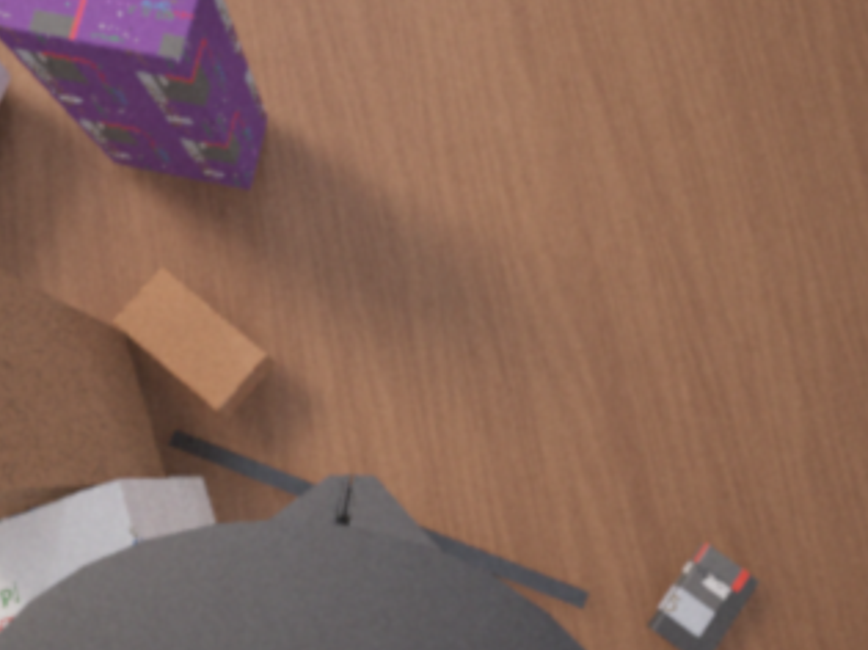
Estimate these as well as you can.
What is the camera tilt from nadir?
~14 degrees
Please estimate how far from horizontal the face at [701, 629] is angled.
~0 degrees
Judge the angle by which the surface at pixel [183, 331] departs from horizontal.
~0 degrees
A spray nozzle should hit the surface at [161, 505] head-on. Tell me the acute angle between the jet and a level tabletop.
~0 degrees
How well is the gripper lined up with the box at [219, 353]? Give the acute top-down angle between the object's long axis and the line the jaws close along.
~39 degrees
